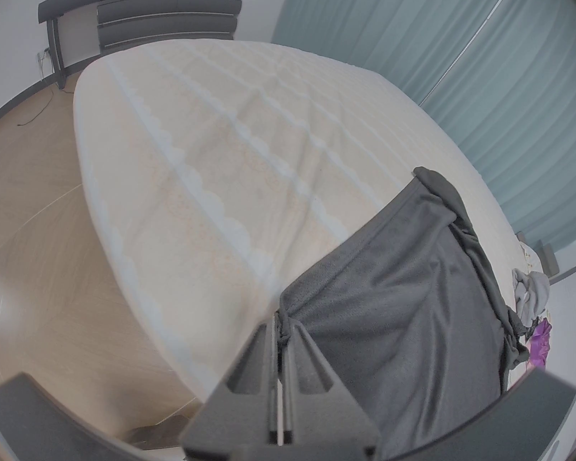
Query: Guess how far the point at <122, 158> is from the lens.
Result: ~4.6 inches.
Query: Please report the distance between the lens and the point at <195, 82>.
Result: ~7.4 inches.
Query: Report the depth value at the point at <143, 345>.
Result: ~13.5 inches.
